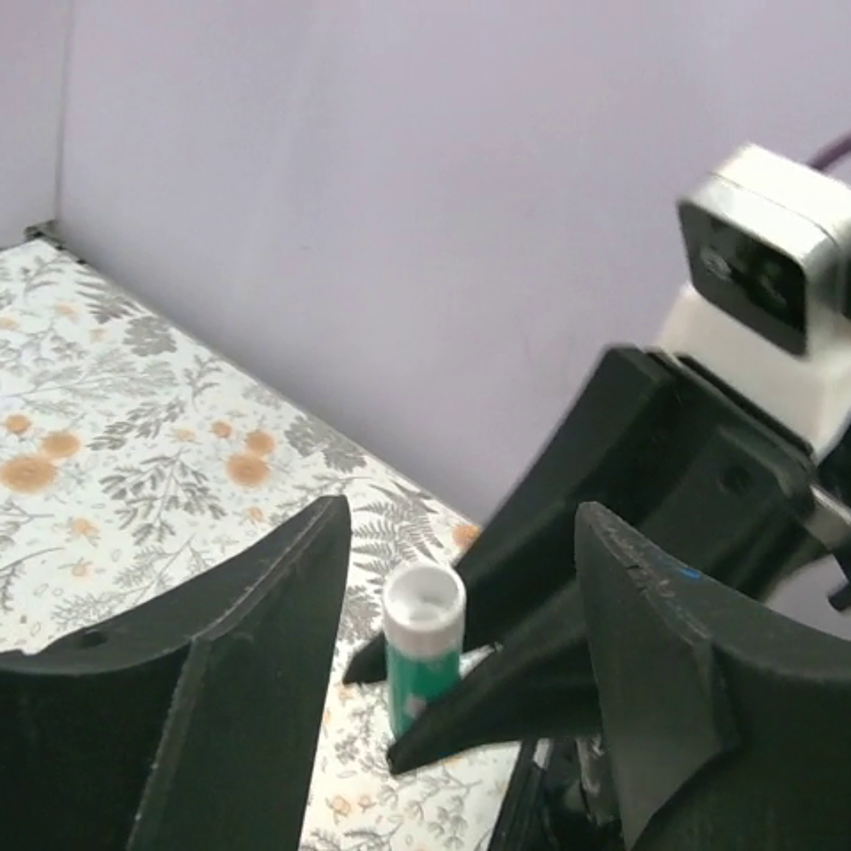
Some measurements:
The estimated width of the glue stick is 0.02 m.
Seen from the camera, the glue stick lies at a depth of 0.16 m.
